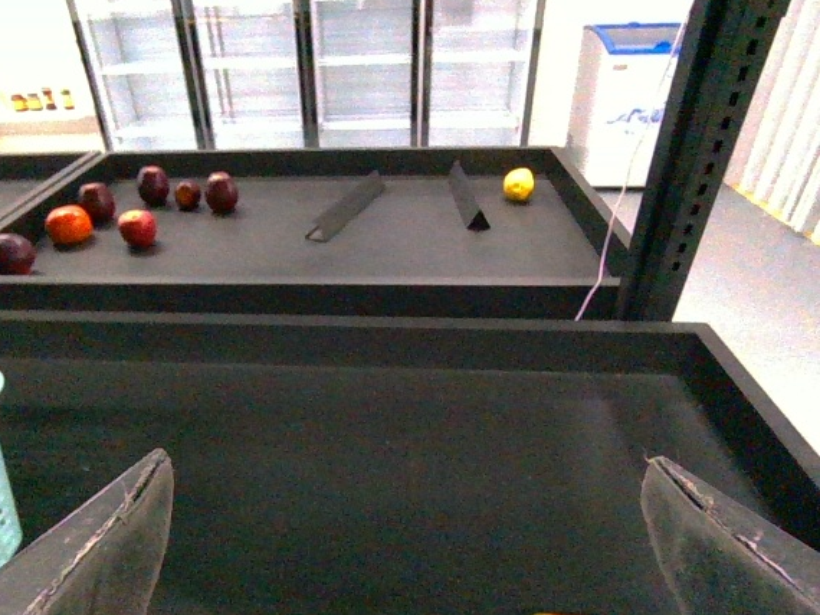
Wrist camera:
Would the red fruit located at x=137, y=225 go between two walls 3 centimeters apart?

No.

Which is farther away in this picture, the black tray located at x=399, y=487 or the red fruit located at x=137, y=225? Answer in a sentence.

Of the black tray located at x=399, y=487 and the red fruit located at x=137, y=225, the more remote from the camera is the red fruit.

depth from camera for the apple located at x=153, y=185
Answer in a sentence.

The apple located at x=153, y=185 sits 138.3 centimeters from the camera.

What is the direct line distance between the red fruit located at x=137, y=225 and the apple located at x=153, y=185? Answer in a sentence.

The red fruit located at x=137, y=225 and the apple located at x=153, y=185 are 26.3 centimeters apart.

